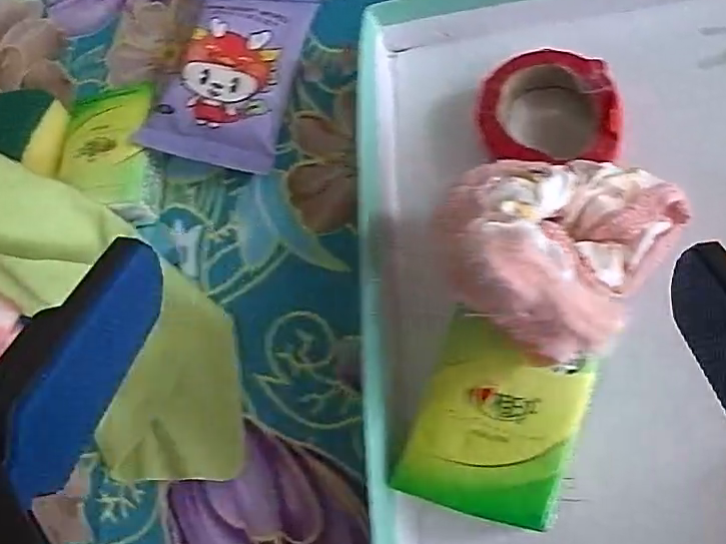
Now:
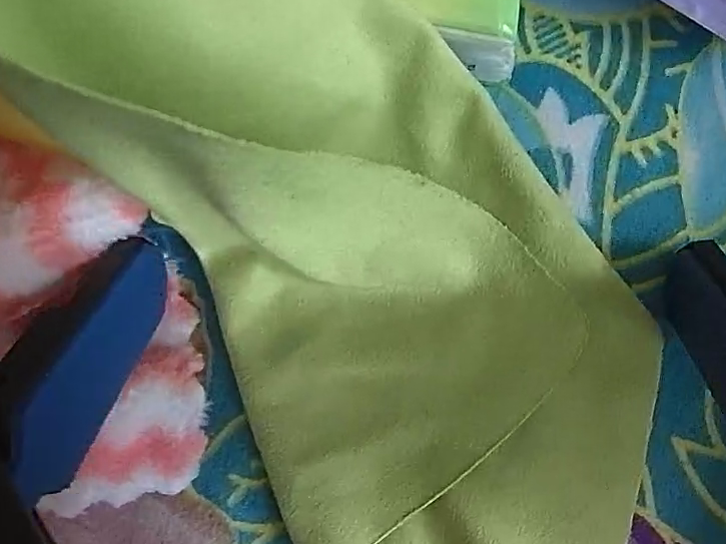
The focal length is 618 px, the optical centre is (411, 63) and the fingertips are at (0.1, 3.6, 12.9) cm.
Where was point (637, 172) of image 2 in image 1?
[217, 246]
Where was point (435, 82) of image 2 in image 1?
[109, 230]
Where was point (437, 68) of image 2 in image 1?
[109, 224]
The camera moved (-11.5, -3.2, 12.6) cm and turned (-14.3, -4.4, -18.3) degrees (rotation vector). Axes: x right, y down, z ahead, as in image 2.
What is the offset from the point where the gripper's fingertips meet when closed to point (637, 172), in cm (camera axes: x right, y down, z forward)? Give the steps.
Same point in image 1: (217, 246)
Lens distortion: too large to triangulate
Estimated depth ≈ 11.7 cm
Right of the camera ≈ 4.5 cm
Down from the camera ≈ 2.2 cm
Offset = (right, down, depth) - fingertips = (4.5, 2.2, 11.7) - (0.1, 3.6, 12.9) = (4.4, -1.4, -1.2) cm
Between the fingers? maybe
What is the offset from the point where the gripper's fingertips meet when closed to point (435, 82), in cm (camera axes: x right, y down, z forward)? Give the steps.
Same point in image 1: (109, 230)
Lens distortion: too large to triangulate
Estimated depth ≈ 11.0 cm
Right of the camera = (x - centre x) · depth / focal length = (435 - 411) · 11.0 / 618 = 0.4 cm
Down from the camera = (y - centre y) · depth / focal length = (82 - 63) · 11.0 / 618 = 0.3 cm
Offset = (right, down, depth) - fingertips = (0.4, 0.3, 11.0) - (0.1, 3.6, 12.9) = (0.3, -3.3, -1.9) cm
Between the fingers? no
